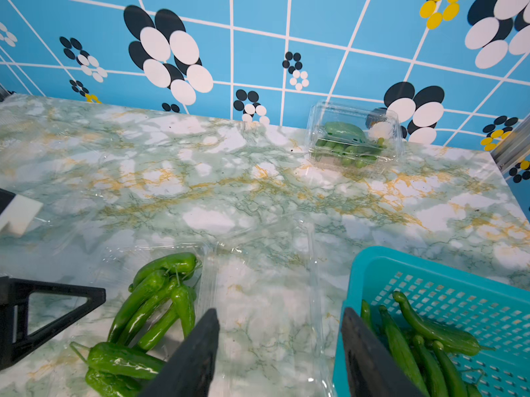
left or right to line up w/ the teal basket @ (474, 289)?
right
How long is a straight line from the fingertips to the peppers @ (149, 302) (centimeters)? Digits only.
20.9
Give the along-axis distance from the fingertip plane to the teal basket @ (474, 289). (Unit: centimeters) Digits only.
7.9
